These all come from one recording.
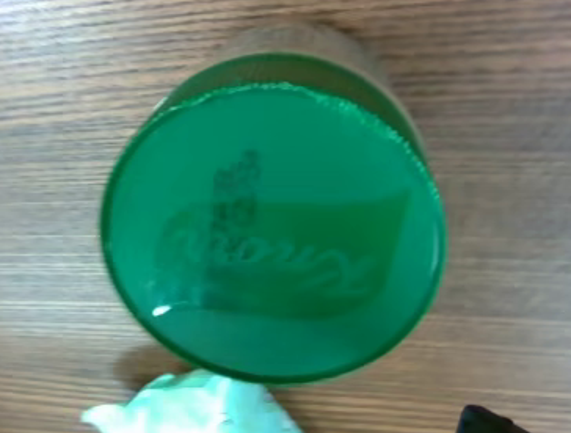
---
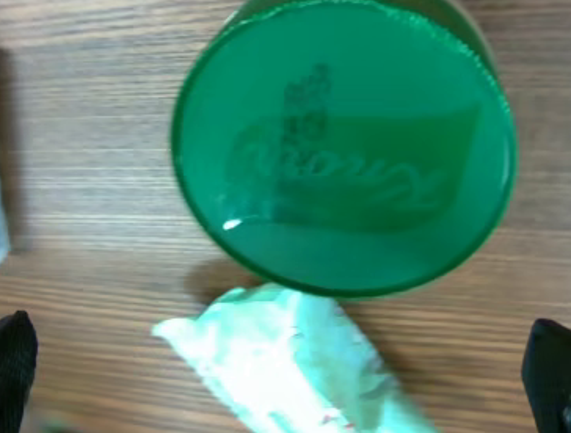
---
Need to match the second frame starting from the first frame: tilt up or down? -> Down
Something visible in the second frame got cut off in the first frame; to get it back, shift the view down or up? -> Down
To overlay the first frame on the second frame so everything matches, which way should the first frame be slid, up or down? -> Up
